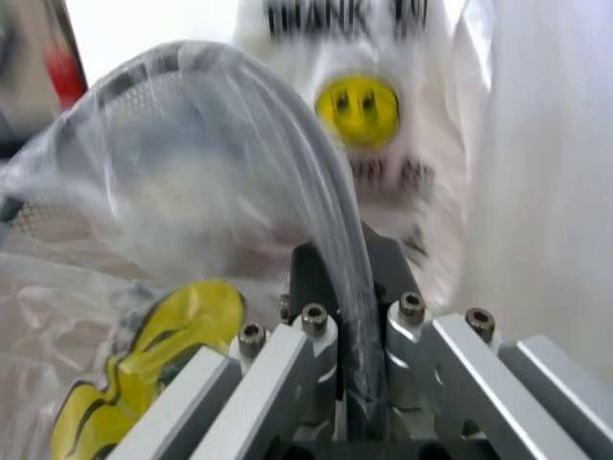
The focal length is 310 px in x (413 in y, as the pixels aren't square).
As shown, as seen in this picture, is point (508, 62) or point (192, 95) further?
point (508, 62)

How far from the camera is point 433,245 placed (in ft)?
1.23

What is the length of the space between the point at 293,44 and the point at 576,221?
363 millimetres

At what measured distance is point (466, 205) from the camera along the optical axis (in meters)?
0.32

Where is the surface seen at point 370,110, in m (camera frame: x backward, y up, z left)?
(-0.383, 0.112, -0.082)

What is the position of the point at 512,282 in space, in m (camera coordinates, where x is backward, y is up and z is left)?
(-0.394, -0.048, -0.267)

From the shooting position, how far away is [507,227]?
14.87 inches

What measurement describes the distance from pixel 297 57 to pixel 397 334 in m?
0.37

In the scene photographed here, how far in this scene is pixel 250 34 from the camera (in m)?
0.40

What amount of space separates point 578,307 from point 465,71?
0.27 metres

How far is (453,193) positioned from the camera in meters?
0.33

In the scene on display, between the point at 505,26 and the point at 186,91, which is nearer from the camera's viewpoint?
the point at 186,91

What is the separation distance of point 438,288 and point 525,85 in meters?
0.19

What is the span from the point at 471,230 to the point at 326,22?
269mm

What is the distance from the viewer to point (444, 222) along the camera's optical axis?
35.2 cm

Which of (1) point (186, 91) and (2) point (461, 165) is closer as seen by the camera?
(1) point (186, 91)

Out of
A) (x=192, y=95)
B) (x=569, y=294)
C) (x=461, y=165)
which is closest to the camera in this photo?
(x=192, y=95)

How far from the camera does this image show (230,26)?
40.8 cm

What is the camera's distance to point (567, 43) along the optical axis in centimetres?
30.1

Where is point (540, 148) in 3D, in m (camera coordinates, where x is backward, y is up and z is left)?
(-0.336, 0.069, -0.258)

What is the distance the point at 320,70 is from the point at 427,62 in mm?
138

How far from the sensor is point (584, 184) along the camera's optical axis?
32.6 cm

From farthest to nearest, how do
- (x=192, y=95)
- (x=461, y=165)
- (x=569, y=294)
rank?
(x=569, y=294) → (x=461, y=165) → (x=192, y=95)
